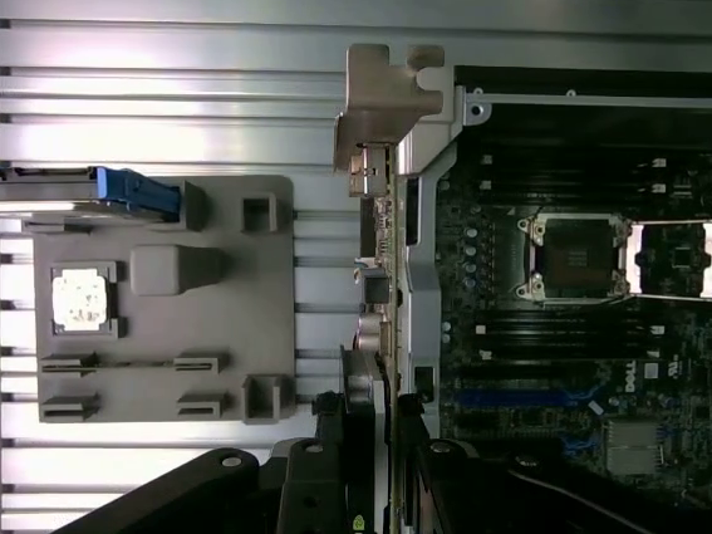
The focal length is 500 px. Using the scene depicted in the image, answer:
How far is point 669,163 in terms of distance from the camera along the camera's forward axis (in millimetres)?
416

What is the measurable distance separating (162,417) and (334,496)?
0.378 m

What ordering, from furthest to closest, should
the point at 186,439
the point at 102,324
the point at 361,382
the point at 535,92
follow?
the point at 186,439, the point at 102,324, the point at 535,92, the point at 361,382

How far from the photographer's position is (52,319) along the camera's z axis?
39.7 cm

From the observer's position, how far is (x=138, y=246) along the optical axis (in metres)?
0.277

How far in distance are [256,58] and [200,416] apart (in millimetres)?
305

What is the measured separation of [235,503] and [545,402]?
378 millimetres

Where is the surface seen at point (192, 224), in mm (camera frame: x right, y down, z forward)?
(-130, -34, 391)

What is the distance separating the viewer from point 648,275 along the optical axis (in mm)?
420

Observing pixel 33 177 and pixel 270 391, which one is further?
pixel 270 391

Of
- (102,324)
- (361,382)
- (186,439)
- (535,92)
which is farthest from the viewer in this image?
(186,439)

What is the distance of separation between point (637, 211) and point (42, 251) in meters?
0.503

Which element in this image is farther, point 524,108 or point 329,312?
point 329,312

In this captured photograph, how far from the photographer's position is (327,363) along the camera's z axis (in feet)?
1.414

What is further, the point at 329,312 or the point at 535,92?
the point at 329,312

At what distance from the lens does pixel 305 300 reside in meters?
0.429

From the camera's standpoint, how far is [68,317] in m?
0.397

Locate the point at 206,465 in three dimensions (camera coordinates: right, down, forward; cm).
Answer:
(-3.0, 4.0, 9.8)

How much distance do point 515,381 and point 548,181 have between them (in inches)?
6.64

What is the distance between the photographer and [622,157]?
0.416 meters

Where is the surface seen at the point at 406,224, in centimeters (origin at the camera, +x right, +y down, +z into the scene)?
(2.8, -2.4, 27.7)

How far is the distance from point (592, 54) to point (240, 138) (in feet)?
1.040

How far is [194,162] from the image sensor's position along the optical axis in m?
0.421
